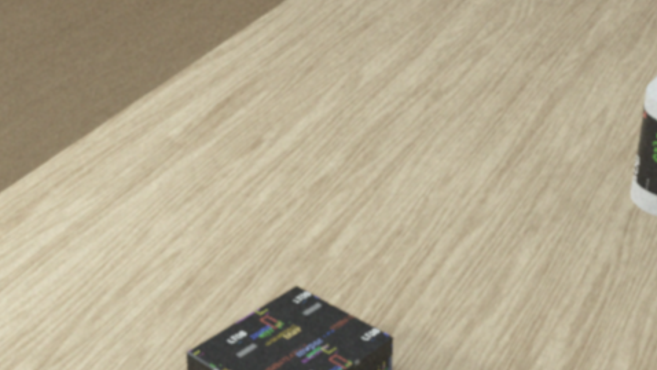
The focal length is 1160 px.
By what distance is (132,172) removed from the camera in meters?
0.84

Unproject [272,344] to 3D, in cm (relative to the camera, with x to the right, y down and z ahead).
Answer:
(-3.0, 8.6, 62.2)

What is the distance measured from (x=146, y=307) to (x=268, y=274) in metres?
0.08

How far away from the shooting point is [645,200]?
2.614ft

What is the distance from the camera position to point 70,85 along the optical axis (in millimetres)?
2499

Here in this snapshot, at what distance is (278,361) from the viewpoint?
60.9 centimetres

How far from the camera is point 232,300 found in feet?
2.31

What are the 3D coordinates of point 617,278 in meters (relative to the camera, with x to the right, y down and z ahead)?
(0.181, 0.058, 0.728)

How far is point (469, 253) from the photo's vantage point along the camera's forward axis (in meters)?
0.75

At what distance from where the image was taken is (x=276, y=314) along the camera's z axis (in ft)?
2.12

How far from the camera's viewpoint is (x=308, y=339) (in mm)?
626

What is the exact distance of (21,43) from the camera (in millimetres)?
2706

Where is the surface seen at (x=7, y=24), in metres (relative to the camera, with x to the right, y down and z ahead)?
(-0.784, -0.393, 2.811)
